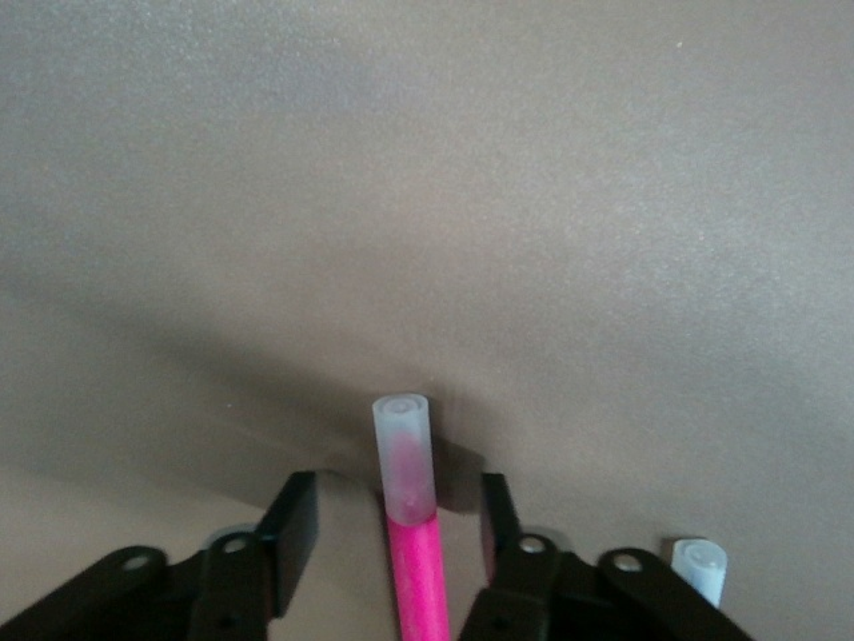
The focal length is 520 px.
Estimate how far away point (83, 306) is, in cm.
14.2
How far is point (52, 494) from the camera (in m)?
0.159
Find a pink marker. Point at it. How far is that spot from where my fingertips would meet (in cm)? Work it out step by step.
Where the fingertips would meet: pixel (398, 521), depth ≈ 16.4 cm
Pink marker: pixel (402, 417), depth ≈ 14.4 cm
Ahead = object depth - fingertip depth = 14.4 - 16.4 = -2.0 cm
Right of the fingertips ≈ 0.2 cm
Down from the fingertips ≈ -3.7 cm
Total distance = sqrt(ahead^2 + right^2 + down^2) = sqrt((-2.0)^2 + 0.2^2 + (-3.7)^2) = 4.2 cm
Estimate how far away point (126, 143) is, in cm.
12.9
